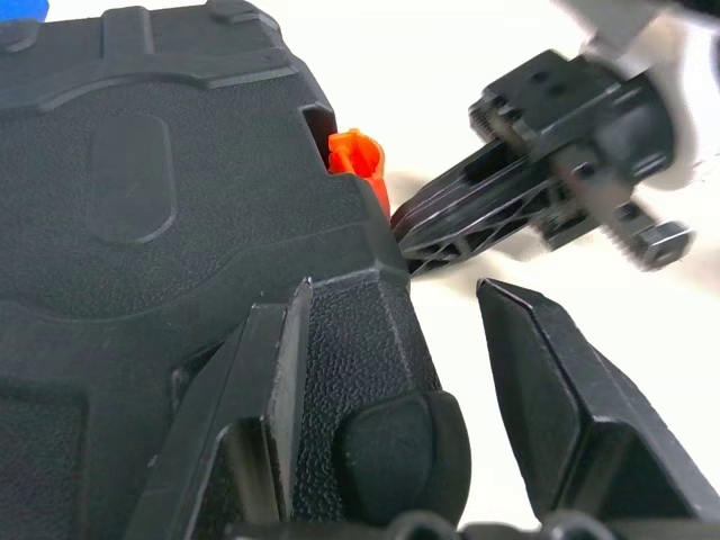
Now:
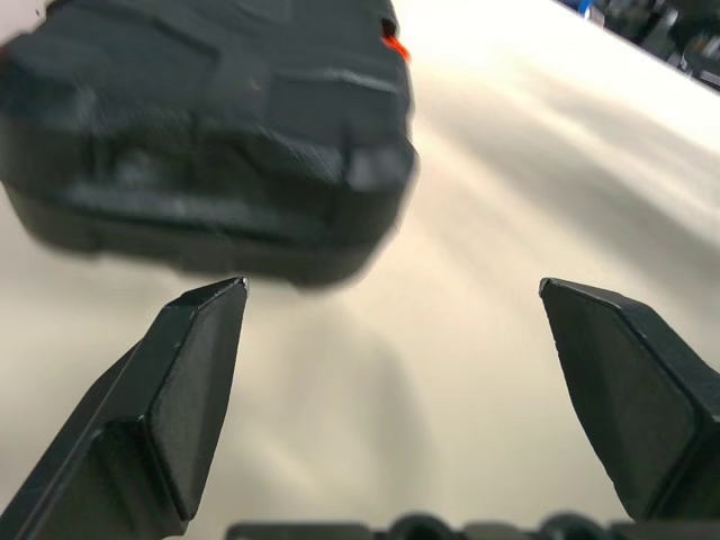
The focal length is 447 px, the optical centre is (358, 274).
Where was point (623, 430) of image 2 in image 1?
on the gripper
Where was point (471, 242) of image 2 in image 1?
hidden
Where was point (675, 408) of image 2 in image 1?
on the gripper
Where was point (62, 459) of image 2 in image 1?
on the gripper
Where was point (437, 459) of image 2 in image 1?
out of view
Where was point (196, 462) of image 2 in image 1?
on the gripper
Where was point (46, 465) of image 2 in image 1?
on the gripper
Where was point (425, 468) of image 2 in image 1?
out of view
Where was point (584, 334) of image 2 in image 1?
on the gripper
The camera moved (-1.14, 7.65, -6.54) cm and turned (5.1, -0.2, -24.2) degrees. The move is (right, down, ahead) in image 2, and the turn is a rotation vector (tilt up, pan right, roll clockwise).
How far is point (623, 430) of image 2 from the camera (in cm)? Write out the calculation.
Match in image 1: it moves with the camera, so can't triangulate
Depth ~ 7.2 cm
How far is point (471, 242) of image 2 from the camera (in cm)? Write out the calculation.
Match in image 1: hidden, so can't triangulate
Depth ~ 19.2 cm
